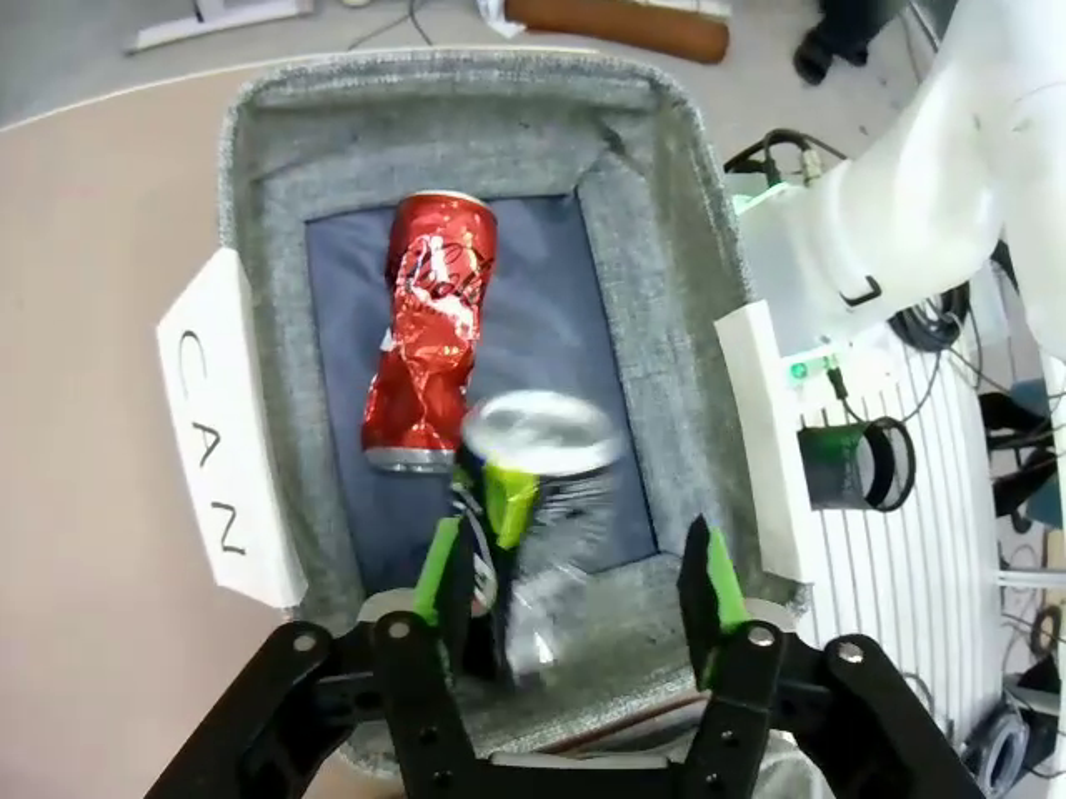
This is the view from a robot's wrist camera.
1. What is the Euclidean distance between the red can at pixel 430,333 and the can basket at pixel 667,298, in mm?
135 millimetres or so.
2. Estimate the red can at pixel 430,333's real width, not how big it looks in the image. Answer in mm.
It measures about 41 millimetres.
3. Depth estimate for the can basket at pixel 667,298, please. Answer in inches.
I'd say 12.7 inches.
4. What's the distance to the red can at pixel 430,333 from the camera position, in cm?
Maybe 26.4 centimetres.
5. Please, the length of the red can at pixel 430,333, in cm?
It's about 12.9 centimetres long.
